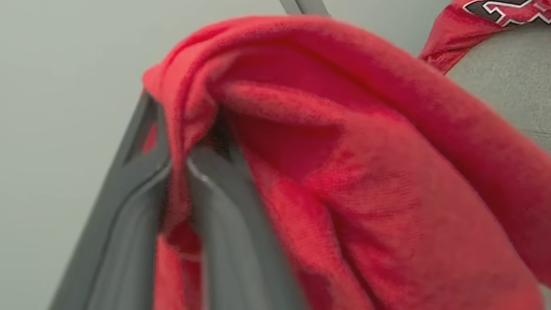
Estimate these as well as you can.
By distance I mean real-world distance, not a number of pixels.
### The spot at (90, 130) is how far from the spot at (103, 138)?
0.9 inches

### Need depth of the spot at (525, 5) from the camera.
22.6 inches

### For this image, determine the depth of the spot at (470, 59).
24.4 inches

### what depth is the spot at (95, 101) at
22.1 inches

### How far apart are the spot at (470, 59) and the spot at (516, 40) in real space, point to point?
2.0 inches

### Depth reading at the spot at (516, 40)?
23.2 inches

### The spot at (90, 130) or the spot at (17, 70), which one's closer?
the spot at (17, 70)

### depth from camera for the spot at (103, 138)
22.8 inches

